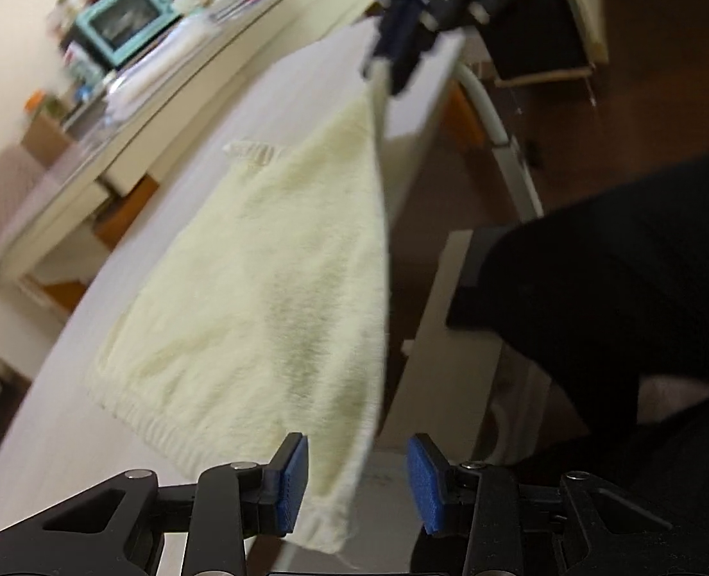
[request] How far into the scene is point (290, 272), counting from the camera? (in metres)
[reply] 0.254 m
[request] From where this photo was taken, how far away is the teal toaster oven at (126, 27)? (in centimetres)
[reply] 162.8 cm
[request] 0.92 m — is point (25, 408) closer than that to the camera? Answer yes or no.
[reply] yes
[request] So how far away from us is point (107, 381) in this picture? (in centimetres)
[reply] 30.3 cm
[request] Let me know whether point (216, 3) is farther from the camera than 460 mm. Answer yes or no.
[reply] yes
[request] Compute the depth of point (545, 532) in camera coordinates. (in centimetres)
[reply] 8.2 cm
